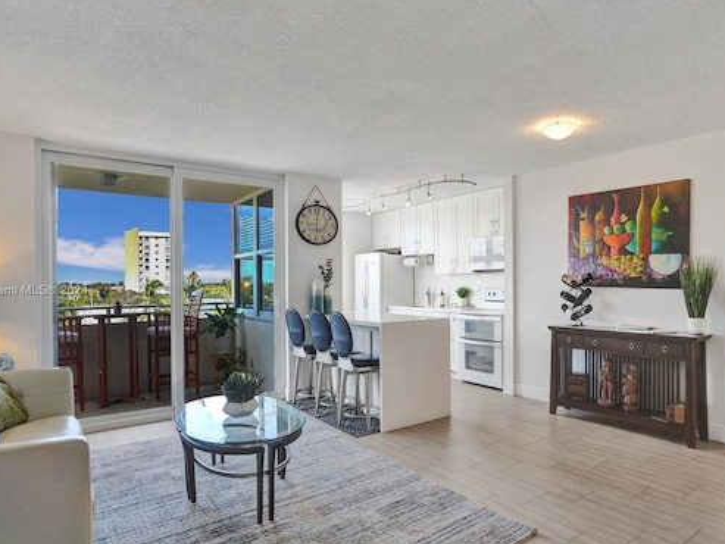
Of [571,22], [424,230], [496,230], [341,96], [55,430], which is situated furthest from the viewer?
[424,230]

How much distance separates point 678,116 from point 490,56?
187cm

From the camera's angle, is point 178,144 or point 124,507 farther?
point 178,144

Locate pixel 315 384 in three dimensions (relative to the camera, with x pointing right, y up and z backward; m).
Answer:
(-0.52, -1.25, -5.03)

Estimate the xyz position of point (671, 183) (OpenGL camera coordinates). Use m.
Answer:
(2.71, 0.77, -4.00)

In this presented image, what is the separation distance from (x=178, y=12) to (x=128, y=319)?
3.58 meters

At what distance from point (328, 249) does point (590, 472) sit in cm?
362

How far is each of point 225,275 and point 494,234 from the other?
136 inches

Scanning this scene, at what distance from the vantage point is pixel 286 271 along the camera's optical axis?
208 inches

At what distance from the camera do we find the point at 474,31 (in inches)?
88.9

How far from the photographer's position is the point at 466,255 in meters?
6.45

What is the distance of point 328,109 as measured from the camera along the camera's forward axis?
10.8ft

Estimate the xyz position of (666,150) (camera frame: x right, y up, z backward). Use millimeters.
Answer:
(2690, 1064, -4044)

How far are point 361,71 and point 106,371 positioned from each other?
4.06 metres

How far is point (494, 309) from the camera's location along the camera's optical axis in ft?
20.1

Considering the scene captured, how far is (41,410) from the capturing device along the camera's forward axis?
2899 millimetres

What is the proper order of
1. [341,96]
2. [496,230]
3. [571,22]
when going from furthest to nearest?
[496,230] > [341,96] > [571,22]

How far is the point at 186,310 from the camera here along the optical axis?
4.82 meters

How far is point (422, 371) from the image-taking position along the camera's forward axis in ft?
14.1

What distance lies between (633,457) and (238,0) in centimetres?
385

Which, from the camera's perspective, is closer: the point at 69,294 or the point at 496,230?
the point at 69,294

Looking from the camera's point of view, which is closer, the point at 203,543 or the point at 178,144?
the point at 203,543

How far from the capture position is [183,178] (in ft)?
15.6
